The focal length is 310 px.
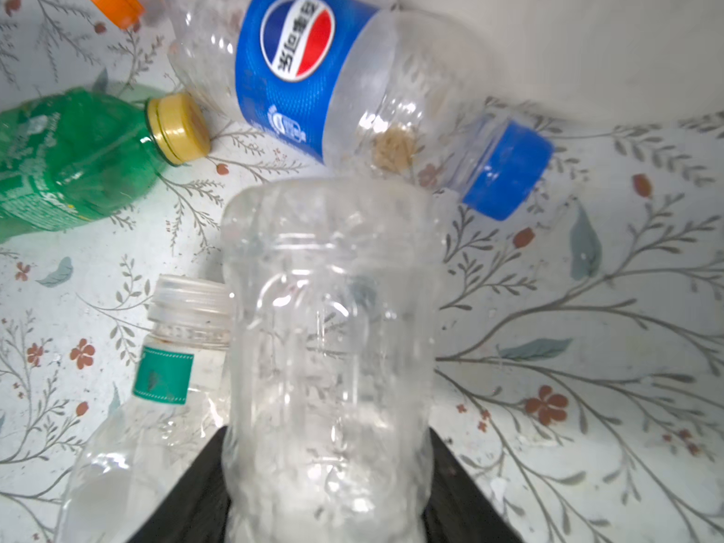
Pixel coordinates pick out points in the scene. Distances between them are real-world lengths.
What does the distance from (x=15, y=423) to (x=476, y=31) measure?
0.31 m

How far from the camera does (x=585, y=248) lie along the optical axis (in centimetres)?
14.7

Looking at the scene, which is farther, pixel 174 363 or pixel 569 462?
pixel 569 462

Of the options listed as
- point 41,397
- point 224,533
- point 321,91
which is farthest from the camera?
point 41,397

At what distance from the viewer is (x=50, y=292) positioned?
0.17 metres

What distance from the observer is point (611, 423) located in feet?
0.47

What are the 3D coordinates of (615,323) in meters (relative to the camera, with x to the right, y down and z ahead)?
(0.105, 0.020, 0.144)

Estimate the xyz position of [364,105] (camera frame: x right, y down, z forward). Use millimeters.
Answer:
(0, -51, 103)

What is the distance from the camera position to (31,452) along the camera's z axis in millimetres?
167

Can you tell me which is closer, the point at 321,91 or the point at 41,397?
the point at 321,91

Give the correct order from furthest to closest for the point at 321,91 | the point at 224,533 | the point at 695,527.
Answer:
the point at 695,527 > the point at 321,91 > the point at 224,533

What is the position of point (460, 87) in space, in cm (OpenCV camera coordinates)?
(3.2, -5.7, 10.7)

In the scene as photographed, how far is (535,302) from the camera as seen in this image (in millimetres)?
147

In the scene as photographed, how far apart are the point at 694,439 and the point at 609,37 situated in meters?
0.14

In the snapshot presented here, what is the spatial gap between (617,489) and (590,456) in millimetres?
14

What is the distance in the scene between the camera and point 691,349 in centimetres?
14.1

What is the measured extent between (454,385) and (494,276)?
0.164 ft

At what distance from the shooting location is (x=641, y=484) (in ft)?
0.46

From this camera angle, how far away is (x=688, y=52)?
10.2 centimetres

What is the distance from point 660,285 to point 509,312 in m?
0.06

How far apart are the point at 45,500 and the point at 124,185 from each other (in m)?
0.18

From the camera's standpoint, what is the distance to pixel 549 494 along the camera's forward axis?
0.467ft

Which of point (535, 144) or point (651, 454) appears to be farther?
point (651, 454)
